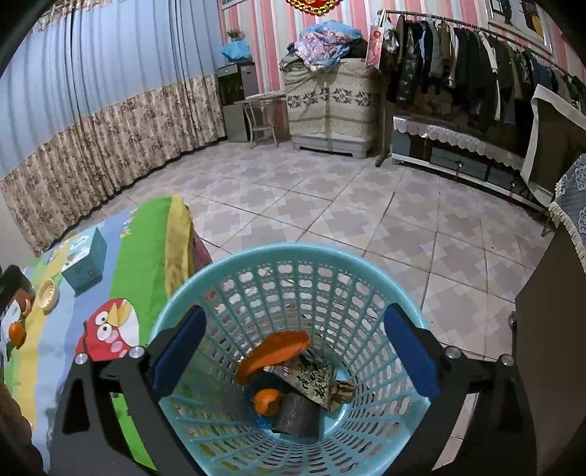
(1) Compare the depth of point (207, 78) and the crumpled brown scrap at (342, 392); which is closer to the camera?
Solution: the crumpled brown scrap at (342, 392)
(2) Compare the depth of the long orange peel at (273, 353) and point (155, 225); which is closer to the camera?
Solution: the long orange peel at (273, 353)
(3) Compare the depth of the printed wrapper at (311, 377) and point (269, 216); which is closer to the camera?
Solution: the printed wrapper at (311, 377)
